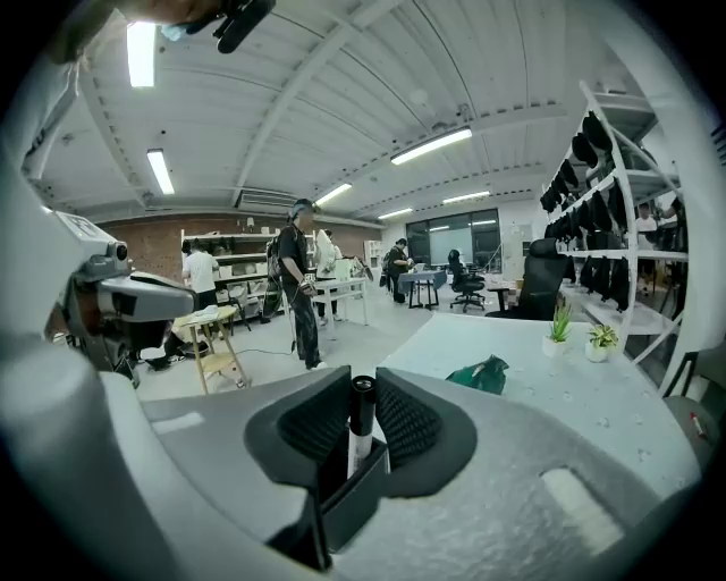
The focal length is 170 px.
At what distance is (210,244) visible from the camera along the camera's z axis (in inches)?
104.21

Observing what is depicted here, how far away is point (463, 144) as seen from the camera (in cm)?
205.0

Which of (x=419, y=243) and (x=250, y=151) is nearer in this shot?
(x=250, y=151)

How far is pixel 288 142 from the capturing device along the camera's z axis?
1.909m

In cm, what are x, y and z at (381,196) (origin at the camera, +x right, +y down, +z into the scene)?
(48.3, -239.9, 429.8)

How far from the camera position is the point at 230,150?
1.717 meters

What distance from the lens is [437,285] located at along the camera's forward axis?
2.997 m

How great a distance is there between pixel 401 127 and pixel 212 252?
383.6 cm

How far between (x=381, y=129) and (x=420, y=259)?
3965 millimetres

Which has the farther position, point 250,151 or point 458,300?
point 458,300

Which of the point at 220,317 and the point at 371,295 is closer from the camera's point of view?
the point at 220,317

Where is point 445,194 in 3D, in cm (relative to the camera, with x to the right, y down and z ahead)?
(209.9, -235.9, 387.9)

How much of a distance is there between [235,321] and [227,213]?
8.054ft

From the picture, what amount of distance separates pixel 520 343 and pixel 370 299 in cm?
409.3

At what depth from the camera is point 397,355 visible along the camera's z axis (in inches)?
17.02

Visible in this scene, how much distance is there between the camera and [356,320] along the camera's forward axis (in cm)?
297.5

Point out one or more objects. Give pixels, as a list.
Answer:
- pen holder (353, 498)

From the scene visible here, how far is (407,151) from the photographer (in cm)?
192.8
